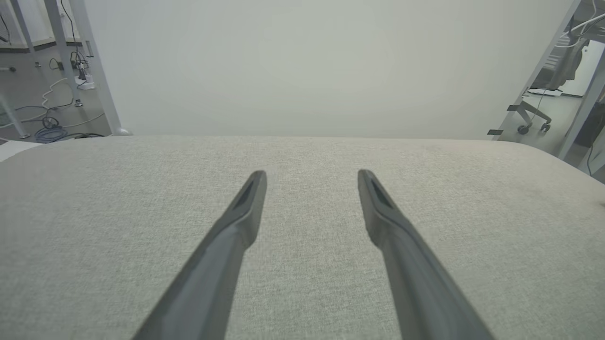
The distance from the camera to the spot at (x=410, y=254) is 7 centimeters.
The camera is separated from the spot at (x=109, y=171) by 28 centimeters.
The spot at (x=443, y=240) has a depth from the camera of 24 centimeters.
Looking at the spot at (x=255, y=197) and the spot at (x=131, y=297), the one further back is the spot at (x=131, y=297).
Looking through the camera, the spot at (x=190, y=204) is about 25 centimeters away.
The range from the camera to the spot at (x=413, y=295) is 6 centimeters.
